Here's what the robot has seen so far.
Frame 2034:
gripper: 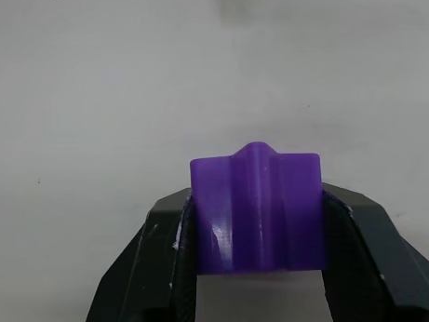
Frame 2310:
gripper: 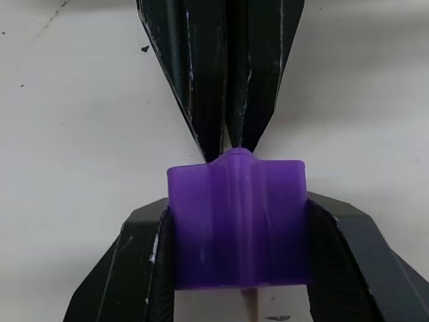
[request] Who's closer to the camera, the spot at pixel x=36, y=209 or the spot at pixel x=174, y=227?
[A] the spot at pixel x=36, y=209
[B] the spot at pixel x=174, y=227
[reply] B
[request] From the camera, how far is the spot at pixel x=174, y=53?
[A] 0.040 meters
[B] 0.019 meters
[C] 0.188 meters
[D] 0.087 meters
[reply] D
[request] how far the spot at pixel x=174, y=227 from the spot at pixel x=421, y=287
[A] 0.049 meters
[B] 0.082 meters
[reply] A
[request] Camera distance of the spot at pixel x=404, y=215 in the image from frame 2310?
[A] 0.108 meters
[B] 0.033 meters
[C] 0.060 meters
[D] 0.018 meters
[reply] A
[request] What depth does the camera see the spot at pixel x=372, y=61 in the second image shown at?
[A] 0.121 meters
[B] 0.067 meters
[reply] A
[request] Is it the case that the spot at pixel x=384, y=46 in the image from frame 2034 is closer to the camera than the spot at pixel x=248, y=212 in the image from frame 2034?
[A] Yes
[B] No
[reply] B
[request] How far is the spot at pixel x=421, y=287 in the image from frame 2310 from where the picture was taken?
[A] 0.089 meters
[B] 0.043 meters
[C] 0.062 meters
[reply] C
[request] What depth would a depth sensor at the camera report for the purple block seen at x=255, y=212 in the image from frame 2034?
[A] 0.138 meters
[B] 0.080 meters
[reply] B
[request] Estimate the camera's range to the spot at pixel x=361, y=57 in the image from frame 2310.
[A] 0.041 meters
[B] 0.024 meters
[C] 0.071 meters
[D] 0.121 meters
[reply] D
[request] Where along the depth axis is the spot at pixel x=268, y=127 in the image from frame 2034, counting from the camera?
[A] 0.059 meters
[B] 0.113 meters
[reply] B
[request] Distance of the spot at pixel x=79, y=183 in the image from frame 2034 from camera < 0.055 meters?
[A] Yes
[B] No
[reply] B
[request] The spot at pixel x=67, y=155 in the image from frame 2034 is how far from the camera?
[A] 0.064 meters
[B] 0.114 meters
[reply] B
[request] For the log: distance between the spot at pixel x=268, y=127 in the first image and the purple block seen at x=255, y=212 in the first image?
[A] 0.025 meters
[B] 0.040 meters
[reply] B
